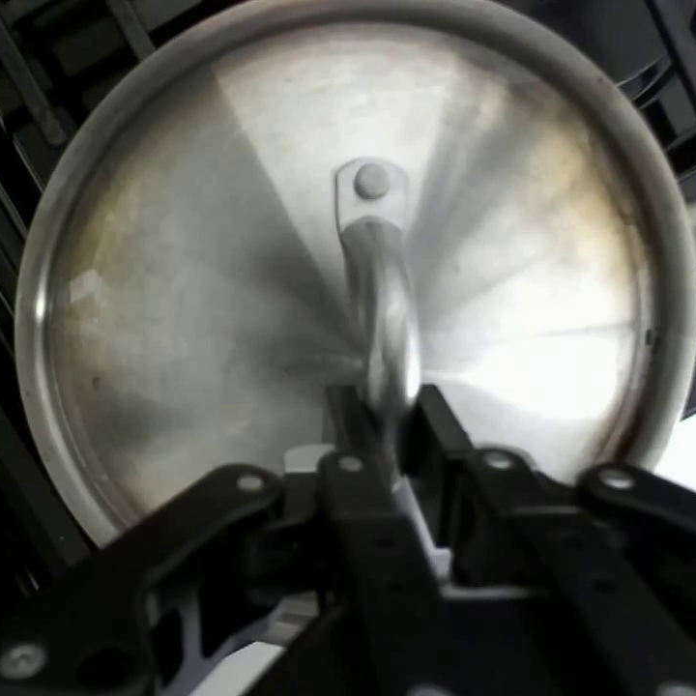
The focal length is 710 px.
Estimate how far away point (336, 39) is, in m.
0.181
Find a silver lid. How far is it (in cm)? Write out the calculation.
Position in the image: (185, 332)
Opposite edges: (20, 295), (680, 209)
Apparent span = √((680 - 20)² + (295 - 209)²) = 666 px
Real span ≈ 17.9 cm
Depth = focal length × real span / apparent span = 710 × 17.9 / 666 = 19.1 cm
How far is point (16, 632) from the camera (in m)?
0.087
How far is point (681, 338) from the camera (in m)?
0.192
